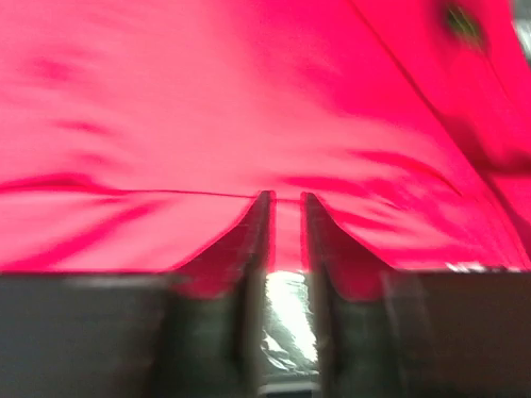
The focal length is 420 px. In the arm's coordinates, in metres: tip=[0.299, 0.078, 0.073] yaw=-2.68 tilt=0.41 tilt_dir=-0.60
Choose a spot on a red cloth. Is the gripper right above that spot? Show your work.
Red cloth: at (214, 47)
Where the gripper would land: (317, 119)
Error right in the image ≈ -0.049 m
Error up in the image ≈ 0.036 m
Image right, in the arm's axes = (cos(yaw), sin(yaw)) = (cos(-2.68), sin(-2.68)) = (-0.895, -0.445)
Image up, in the arm's axes = (-sin(yaw), cos(yaw)) = (0.445, -0.895)
Move = error right * image right + error up * image up = -0.049 * (-0.895, -0.445) + 0.036 * (0.445, -0.895) = (0.060, -0.010) m
Goal = tip + move = (0.299, 0.078) + (0.060, -0.010) = (0.359, 0.068) m
Length of the move = sqrt(0.060^2 + (-0.010)^2) = 0.061 m
Lined up (within 0.02 m)? 0.061 >= 0.02, so no
